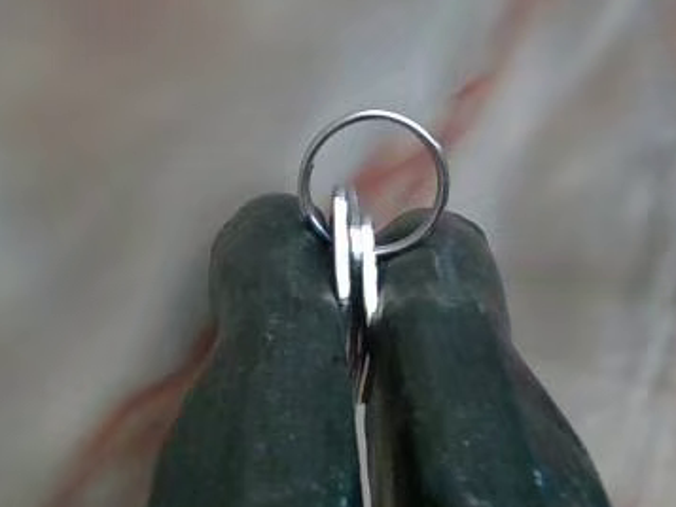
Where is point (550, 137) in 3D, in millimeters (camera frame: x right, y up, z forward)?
(54, 30, 200)

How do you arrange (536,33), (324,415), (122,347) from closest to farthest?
1. (324,415)
2. (122,347)
3. (536,33)

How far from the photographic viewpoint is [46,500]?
0.346 feet

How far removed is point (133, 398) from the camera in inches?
4.46

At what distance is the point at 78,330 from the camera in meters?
0.103

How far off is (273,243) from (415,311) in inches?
0.78

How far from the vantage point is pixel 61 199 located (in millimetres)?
96

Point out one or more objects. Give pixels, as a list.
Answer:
- metal key ring [375, 114]

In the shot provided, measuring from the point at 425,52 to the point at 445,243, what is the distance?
0.073 m

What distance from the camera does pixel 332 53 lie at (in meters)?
0.128

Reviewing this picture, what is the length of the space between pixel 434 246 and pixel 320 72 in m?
0.052

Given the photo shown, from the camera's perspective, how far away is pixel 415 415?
2.47 inches

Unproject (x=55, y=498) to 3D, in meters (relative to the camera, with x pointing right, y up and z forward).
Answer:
(-0.040, -0.034, 0.107)

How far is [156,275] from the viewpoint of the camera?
0.363 ft

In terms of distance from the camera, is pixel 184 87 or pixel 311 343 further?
pixel 184 87

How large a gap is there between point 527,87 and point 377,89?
2.36 inches

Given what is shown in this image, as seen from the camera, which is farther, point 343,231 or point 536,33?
point 536,33

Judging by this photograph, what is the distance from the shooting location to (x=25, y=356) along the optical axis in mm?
98
